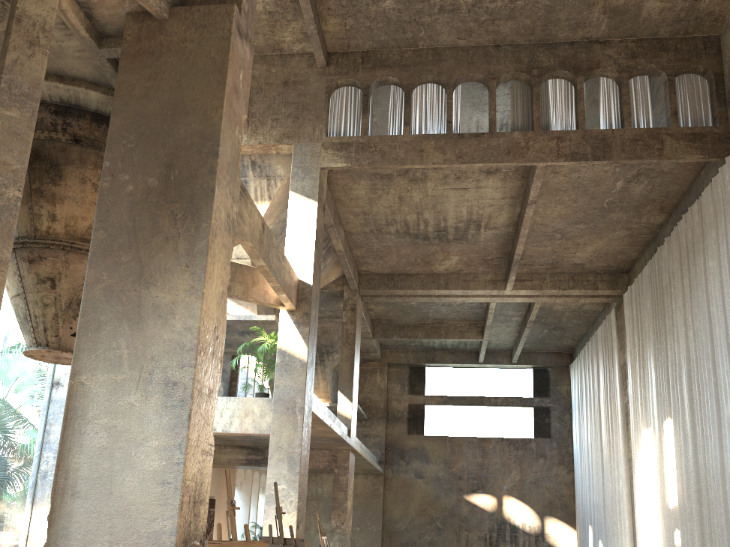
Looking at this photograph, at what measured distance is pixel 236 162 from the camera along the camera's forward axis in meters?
6.57

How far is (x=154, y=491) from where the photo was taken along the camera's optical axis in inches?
198

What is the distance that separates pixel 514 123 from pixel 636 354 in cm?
794

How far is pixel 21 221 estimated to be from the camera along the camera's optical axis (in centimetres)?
819

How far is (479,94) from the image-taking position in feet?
63.6

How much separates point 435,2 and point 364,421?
18.8 meters

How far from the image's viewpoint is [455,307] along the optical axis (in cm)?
2347

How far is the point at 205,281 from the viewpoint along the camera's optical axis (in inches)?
223

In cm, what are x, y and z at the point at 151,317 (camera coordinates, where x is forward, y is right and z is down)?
(558, -181, 37)

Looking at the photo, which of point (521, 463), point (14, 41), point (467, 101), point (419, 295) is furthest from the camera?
point (521, 463)

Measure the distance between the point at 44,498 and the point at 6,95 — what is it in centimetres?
905

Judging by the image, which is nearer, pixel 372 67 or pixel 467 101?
pixel 372 67

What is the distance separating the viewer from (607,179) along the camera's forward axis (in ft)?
49.1

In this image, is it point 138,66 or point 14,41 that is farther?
point 138,66

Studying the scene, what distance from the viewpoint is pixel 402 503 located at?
1064 inches

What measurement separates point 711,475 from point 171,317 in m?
11.4

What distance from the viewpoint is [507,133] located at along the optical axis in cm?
1369

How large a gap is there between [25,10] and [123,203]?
5.86 feet

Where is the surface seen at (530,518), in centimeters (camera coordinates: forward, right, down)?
(2622, 687, 1009)

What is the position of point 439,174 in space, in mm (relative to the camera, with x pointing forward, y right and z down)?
(15114, 1657, -2171)

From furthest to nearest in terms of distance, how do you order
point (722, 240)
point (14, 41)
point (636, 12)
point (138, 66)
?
point (636, 12), point (722, 240), point (138, 66), point (14, 41)

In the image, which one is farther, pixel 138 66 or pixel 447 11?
pixel 447 11

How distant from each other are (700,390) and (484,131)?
35.0ft
